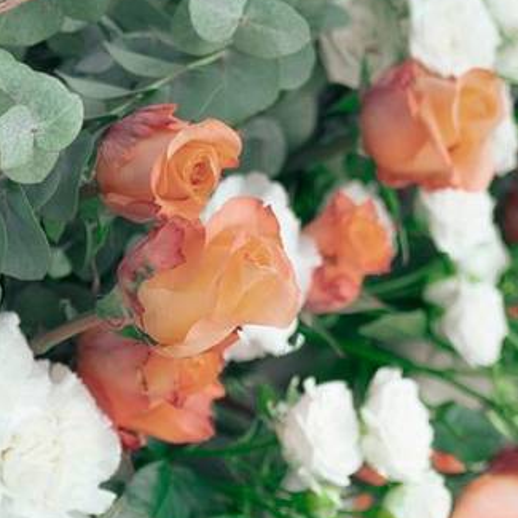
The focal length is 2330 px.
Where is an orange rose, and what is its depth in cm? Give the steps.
Position in the image: (209, 278)
Opposite edges: (131, 306), (286, 252)
Size in the image = sqrt((286 - 131)^2 + (306 - 252)^2) = 164 px
Real size ≈ 5.1 cm
Depth = focal length * real size / size in the image = 2330 * 5.1 / 164 = 72.5 cm
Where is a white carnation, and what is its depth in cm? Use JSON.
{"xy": [37, 440], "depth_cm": 75.2}
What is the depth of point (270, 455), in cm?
87.1
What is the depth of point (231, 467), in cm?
87.7
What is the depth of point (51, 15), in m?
0.782
